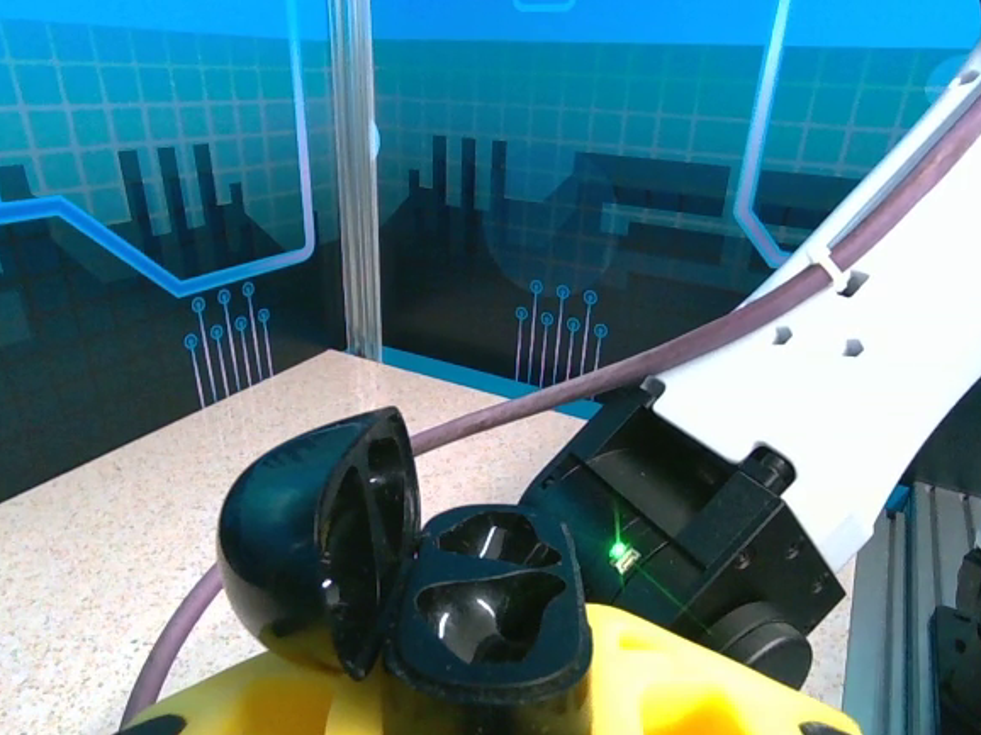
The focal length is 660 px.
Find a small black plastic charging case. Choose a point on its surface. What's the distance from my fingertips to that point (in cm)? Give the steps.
Where the fingertips would meet: at (489, 647), depth: about 9.3 cm
Small black plastic charging case: at (467, 601), depth: about 7.3 cm
Forward = object depth - fingertip depth = 7.3 - 9.3 = -2.0 cm
Right of the fingertips: about -0.3 cm
Down from the fingertips: about -1.2 cm
Straight-line distance = sqrt(forward^2 + right^2 + down^2) = sqrt((-2.0)^2 + (-0.3)^2 + (-1.2)^2) = 2.4 cm
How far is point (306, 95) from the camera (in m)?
0.813
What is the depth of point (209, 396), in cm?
80.0
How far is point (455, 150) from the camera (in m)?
0.828
